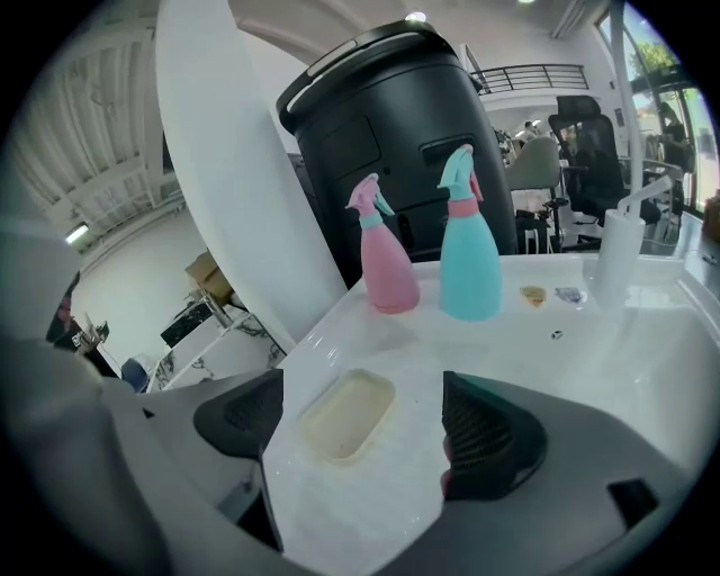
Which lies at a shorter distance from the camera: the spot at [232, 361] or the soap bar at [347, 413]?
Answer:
The soap bar at [347, 413]
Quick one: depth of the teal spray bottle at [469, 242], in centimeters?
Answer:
15.9 cm
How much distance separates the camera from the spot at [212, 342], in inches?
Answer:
14.5 in
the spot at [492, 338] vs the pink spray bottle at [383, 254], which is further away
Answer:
The pink spray bottle at [383, 254]
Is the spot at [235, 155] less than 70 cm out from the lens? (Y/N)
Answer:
Y
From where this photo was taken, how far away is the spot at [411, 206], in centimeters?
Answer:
37.3 cm
